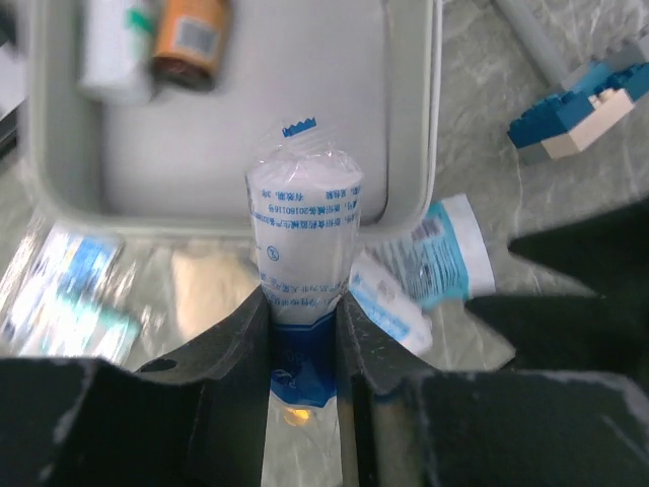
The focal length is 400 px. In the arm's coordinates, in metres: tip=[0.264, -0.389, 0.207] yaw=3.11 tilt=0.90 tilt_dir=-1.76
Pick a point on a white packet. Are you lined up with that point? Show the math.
White packet: at (438, 263)
Spot straight below the gripper: (307, 293)
Offset right in the image ≈ 0.143 m
Offset up in the image ≈ 0.004 m
Image right, in the arm's axes = (cos(yaw), sin(yaw)) = (cos(3.11), sin(3.11)) = (-1.000, 0.032)
Image up, in the arm's axes = (-sin(yaw), cos(yaw)) = (-0.032, -1.000)
Move = offset right × image right + offset up × image up = 0.143 × (-1.000, 0.032) + 0.004 × (-0.032, -1.000) = (-0.143, 0.001) m
New position = tip + move = (0.264, -0.389) + (-0.143, 0.001) = (0.121, -0.388) m
Distance to move = √((-0.143)² + 0.001²) = 0.143 m
Lined up (within 0.02 m)? 0.143 ≥ 0.02, so no
